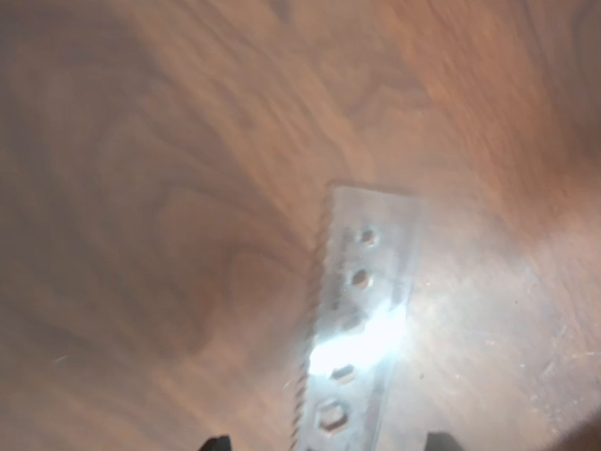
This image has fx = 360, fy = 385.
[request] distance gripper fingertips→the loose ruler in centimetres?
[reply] 4.1 cm.
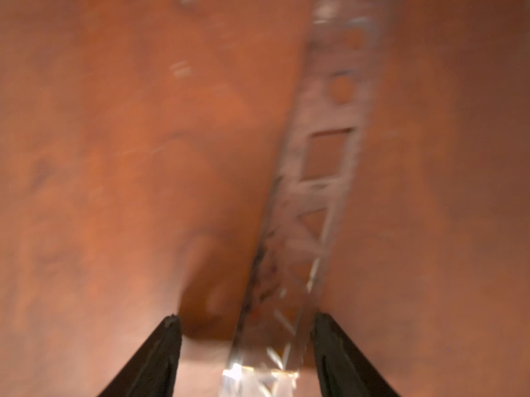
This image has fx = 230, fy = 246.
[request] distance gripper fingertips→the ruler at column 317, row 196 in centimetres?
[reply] 5.9 cm.
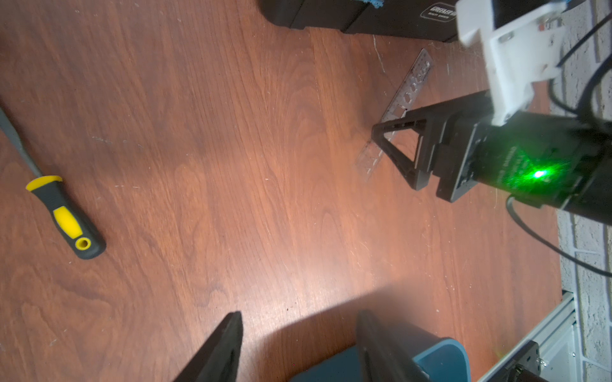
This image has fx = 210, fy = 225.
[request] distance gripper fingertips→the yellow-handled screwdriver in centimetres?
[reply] 18.2 cm.
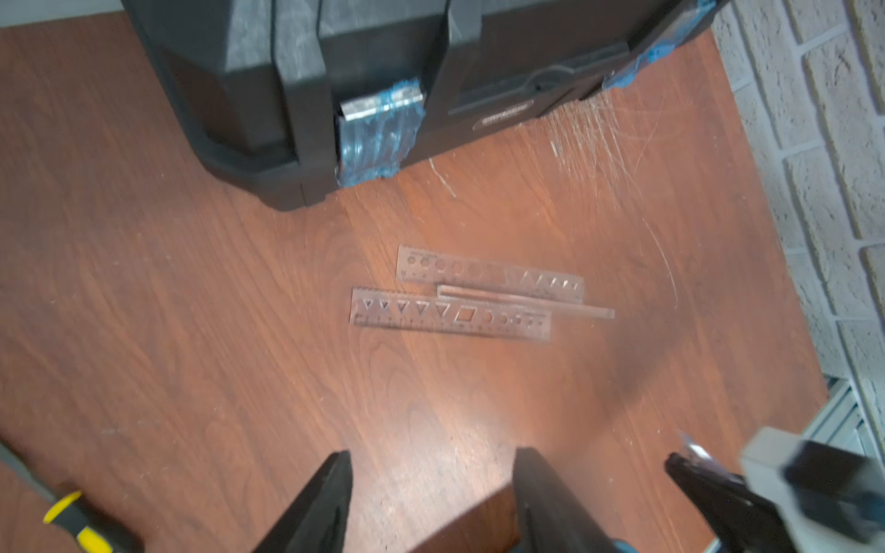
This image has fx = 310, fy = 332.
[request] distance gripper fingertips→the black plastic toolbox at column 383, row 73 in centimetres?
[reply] 15.2 cm.
